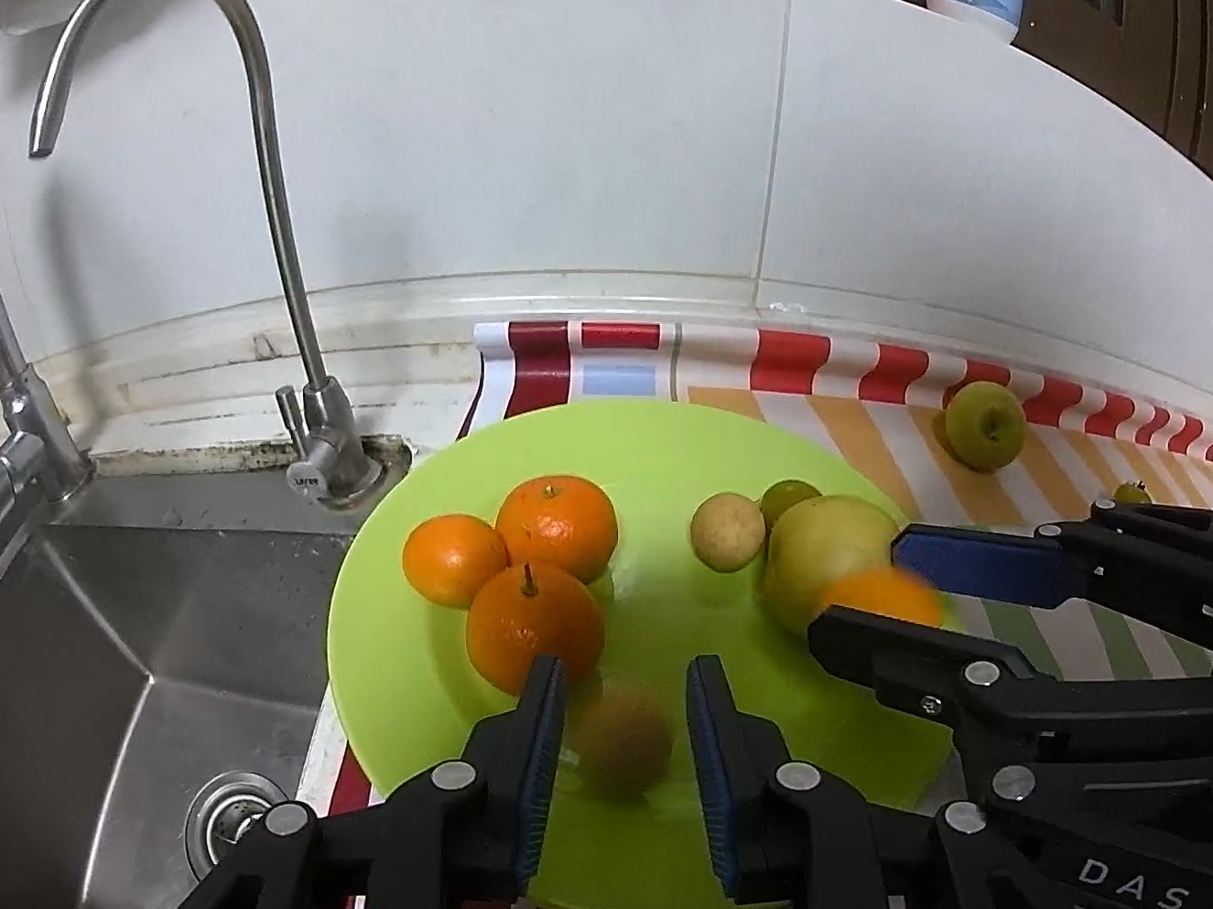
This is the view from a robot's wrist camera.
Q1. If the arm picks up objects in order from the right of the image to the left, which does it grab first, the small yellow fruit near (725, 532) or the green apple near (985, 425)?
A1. the green apple

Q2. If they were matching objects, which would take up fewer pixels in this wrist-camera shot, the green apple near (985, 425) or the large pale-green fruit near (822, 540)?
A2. the green apple

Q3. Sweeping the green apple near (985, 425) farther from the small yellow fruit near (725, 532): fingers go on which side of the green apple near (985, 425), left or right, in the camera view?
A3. left

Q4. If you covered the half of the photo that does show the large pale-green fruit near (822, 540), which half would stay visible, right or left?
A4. left

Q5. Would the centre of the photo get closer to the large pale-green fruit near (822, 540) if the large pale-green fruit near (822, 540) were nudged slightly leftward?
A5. yes

